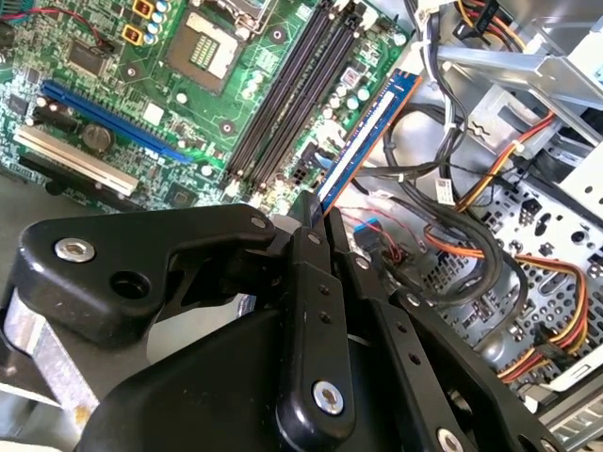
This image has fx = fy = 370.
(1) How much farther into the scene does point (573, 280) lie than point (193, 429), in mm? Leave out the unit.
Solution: 184
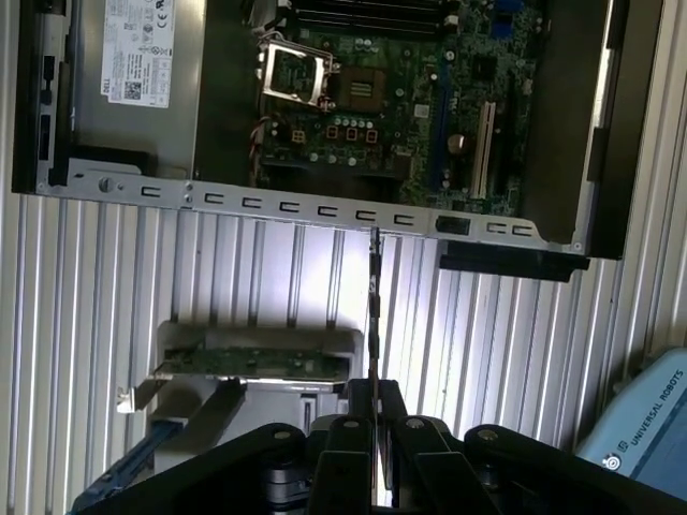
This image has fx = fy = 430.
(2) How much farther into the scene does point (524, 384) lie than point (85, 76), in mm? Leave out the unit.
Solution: 168
